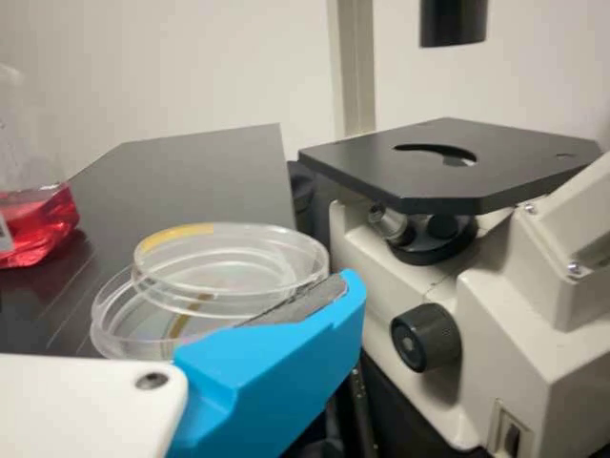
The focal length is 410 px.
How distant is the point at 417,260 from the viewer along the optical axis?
33.3cm

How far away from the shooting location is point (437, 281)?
31.6 cm

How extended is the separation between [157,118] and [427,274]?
2.410ft

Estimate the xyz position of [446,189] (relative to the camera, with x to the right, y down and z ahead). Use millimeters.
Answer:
(87, -24, 256)

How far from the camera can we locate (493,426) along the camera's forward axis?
0.910 ft

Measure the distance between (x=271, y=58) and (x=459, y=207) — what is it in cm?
65.7

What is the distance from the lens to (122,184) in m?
0.430

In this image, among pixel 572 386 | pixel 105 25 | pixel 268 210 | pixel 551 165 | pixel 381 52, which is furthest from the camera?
pixel 105 25

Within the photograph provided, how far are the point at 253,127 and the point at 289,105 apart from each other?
216mm

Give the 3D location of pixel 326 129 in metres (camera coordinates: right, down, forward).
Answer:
(0.042, -0.203, 0.852)

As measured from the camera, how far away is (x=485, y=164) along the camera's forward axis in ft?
0.957

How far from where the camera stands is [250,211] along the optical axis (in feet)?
1.065

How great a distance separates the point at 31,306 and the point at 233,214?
0.142m

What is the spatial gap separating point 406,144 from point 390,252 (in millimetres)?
95

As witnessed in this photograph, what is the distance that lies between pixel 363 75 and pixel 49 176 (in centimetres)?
29.2

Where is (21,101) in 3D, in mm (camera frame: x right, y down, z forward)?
(-192, -85, 283)

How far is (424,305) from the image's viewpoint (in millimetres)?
300

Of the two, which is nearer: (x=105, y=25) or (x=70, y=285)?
(x=70, y=285)

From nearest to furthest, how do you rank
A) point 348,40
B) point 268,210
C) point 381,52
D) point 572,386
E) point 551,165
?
point 572,386, point 551,165, point 268,210, point 348,40, point 381,52

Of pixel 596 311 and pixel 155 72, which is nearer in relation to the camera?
pixel 596 311

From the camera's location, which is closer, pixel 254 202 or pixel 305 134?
pixel 254 202

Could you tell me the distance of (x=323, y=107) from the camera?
2.734ft

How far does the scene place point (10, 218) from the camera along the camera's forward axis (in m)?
0.267
